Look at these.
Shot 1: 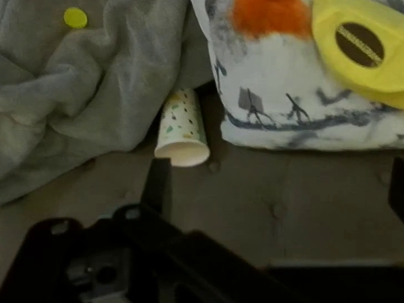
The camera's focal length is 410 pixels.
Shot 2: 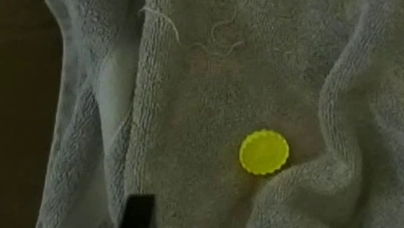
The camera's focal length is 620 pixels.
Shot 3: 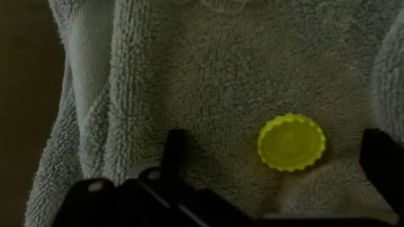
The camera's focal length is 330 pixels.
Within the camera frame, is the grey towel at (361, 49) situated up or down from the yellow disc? Up.
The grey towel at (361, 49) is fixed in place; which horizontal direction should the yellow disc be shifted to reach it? Right.
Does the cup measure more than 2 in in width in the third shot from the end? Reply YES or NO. YES.
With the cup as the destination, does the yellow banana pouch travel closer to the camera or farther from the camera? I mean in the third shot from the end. Farther.
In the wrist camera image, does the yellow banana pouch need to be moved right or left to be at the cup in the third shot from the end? Left.
